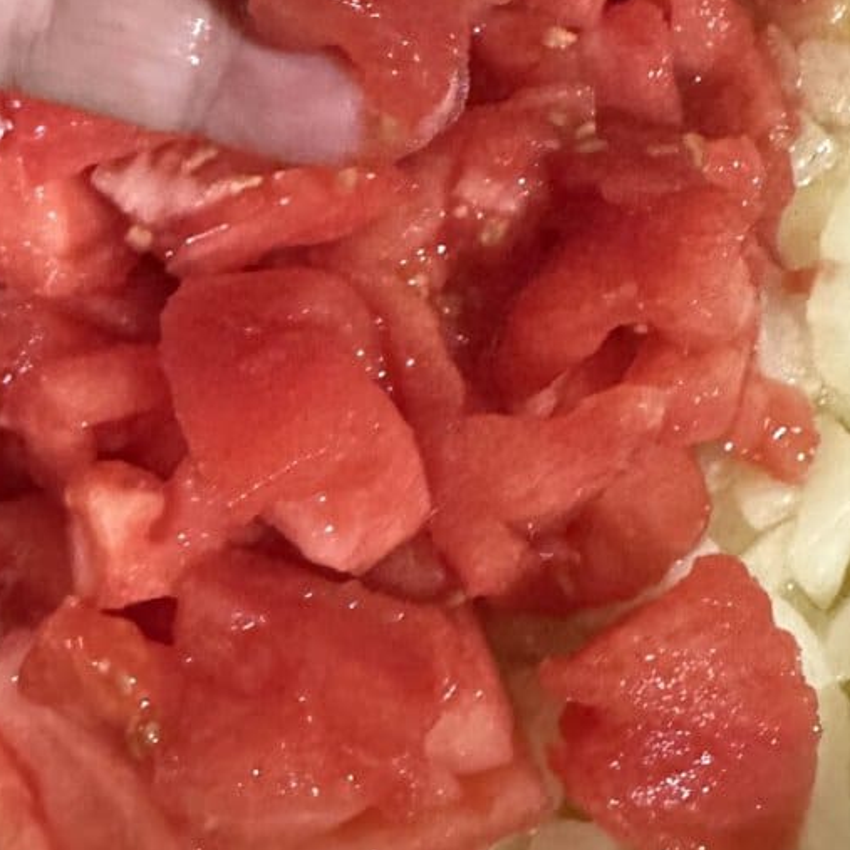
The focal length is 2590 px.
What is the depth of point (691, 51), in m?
0.297
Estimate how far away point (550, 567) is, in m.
0.277
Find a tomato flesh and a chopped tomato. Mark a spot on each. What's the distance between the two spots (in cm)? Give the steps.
Tomato flesh: pixel (691, 725), depth ≈ 26.0 cm
Chopped tomato: pixel (332, 733), depth ≈ 25.5 cm
Offset across the image ≈ 3.6 cm
Depth offset = 26.0 - 25.5 = 0.5 cm
Straight-line distance = sqrt(offset across the image^2 + depth offset^2) = sqrt(3.6^2 + 0.5^2) = 3.6 cm
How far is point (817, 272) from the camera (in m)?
0.296
